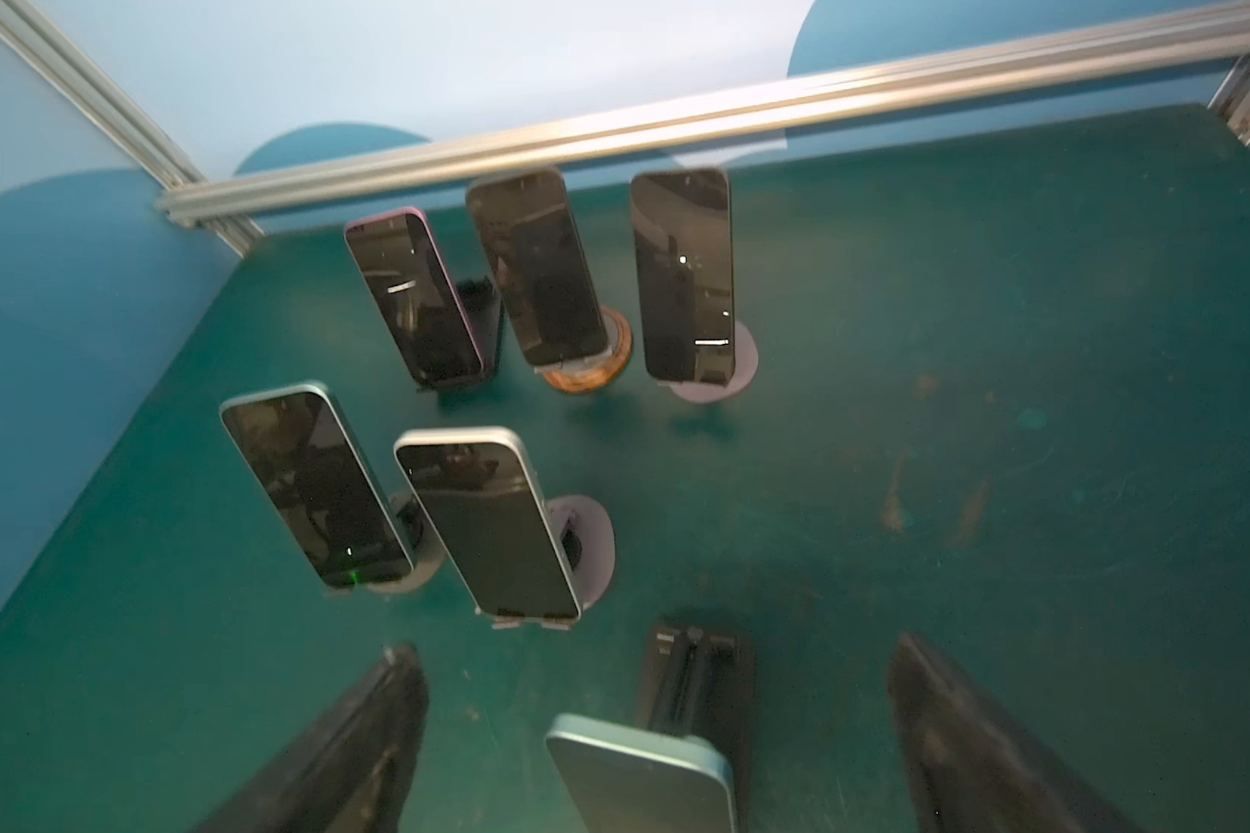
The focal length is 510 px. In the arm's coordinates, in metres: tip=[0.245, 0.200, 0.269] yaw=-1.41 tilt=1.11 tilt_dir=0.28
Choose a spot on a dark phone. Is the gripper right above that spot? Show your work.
Dark phone: pixel (519, 209)
Going straight down, the gripper lands at: (746, 735)
Gap right in the picture ~ -0.117 m
Gap up in the picture ~ 0.292 m
Picture right, in the arm's axes = (cos(yaw), sin(yaw)) = (cos(-1.41), sin(-1.41)) = (0.160, -0.987)
Picture up, in the arm's axes = (-sin(yaw), cos(yaw)) = (0.987, 0.160)
Move = gap right * picture right + gap up * picture up = -0.117 * (0.160, -0.987) + 0.292 * (0.987, 0.160) = (0.269, 0.162) m
New position = tip + move = (0.245, 0.200) + (0.269, 0.162) = (0.514, 0.362) m
Length of the move = sqrt(0.269**2 + 0.162**2) = 0.314 m
Lined up (within 0.02 m)? 0.314 >= 0.02, so no
